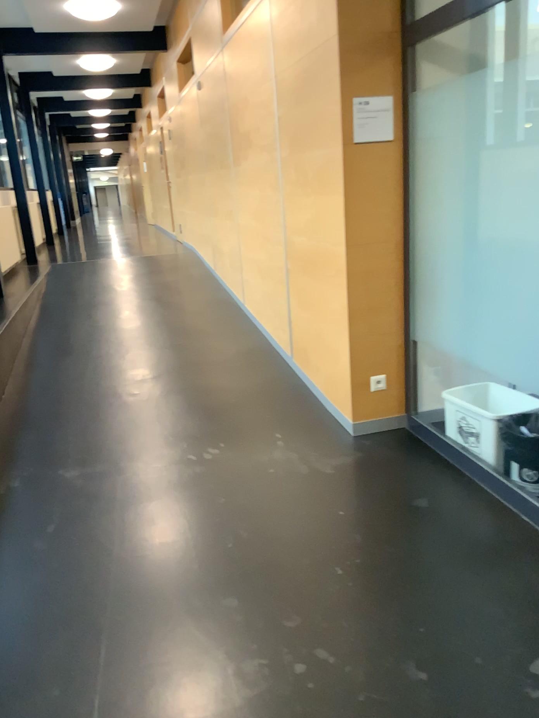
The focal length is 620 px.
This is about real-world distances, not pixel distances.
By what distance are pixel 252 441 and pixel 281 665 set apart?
1664 mm

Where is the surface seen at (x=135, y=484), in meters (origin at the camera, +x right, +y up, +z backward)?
(-0.66, -0.62, -3.05)

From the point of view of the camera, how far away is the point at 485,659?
184cm

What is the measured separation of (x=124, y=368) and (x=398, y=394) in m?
2.17

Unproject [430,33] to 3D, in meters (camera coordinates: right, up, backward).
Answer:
(0.72, 1.46, -2.74)

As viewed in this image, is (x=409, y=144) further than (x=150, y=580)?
Yes

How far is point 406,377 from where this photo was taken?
3.43 m

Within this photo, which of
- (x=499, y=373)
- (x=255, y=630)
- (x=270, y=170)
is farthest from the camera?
(x=270, y=170)

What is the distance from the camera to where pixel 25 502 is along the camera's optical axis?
2978 mm

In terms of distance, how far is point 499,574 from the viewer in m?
2.20

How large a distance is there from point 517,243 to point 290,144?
6.49ft

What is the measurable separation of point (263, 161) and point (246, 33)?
39.9 inches

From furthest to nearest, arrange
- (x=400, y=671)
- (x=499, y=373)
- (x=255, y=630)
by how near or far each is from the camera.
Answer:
1. (x=499, y=373)
2. (x=255, y=630)
3. (x=400, y=671)

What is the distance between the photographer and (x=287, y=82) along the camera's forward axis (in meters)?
3.81

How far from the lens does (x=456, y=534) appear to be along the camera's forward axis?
2.47 metres

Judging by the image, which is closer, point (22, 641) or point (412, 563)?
point (22, 641)

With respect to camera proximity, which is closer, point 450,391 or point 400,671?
point 400,671

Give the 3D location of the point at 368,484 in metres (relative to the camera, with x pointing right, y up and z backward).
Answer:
(0.47, -0.59, -2.92)

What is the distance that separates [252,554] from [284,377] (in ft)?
6.80

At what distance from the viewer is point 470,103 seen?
3.05 metres

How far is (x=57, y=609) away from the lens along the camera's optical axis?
2.20 metres

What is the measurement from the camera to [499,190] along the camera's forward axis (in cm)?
241

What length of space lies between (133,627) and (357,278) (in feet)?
6.39
